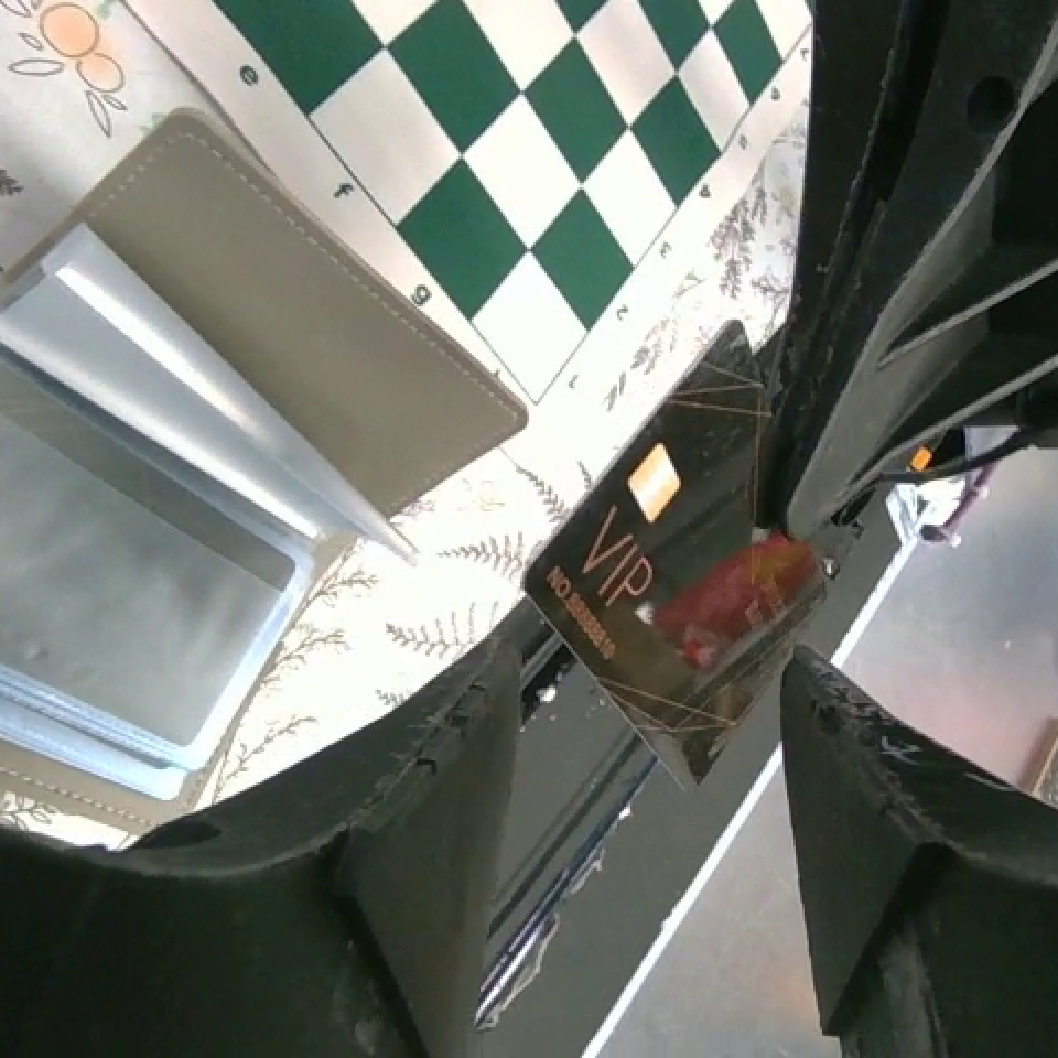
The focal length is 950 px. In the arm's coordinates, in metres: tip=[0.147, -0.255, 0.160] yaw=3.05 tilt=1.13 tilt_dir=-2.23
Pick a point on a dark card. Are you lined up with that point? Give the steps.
Dark card: pixel (27, 541)
Where the gripper would land if lowered straight down: (638, 657)
Offset right in the image: about -0.049 m
Offset up in the image: about 0.018 m
Image right, in the arm's axes = (cos(yaw), sin(yaw)) = (cos(3.05), sin(3.05)) = (-0.996, 0.091)
Image up, in the arm's axes = (-sin(yaw), cos(yaw)) = (-0.091, -0.996)
Move = offset right * image right + offset up * image up = -0.049 * (-0.996, 0.091) + 0.018 * (-0.091, -0.996) = (0.047, -0.022) m
Target = tip + move = (0.147, -0.255) + (0.047, -0.022) = (0.194, -0.277) m
Length of the move = sqrt(0.047^2 + (-0.022)^2) = 0.052 m
Lined up (within 0.02 m)? 0.052 >= 0.02, so no
